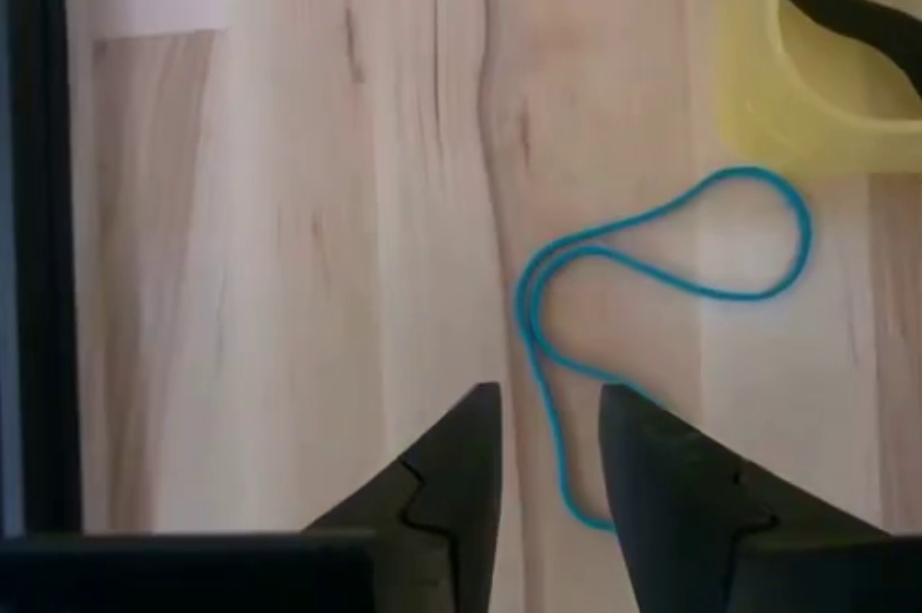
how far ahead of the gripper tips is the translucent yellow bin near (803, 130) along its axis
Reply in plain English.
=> The forward distance from the fingertips along the gripper's pointing direction to the translucent yellow bin is 61 mm.
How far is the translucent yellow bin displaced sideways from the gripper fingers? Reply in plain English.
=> Measured sideways from the fingers, the position of the translucent yellow bin is 67 mm to the right.
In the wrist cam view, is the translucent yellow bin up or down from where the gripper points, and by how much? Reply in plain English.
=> For the arm to point straight at the translucent yellow bin, its up/down shift in the gripper's own frame is 45 mm up.
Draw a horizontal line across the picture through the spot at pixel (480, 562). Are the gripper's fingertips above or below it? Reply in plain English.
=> In the picture, the gripper's fingertips are above the spot at pixel (480, 562).
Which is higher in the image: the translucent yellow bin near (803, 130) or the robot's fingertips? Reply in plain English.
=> In the image, the translucent yellow bin near (803, 130) appears higher than the robot's fingertips.
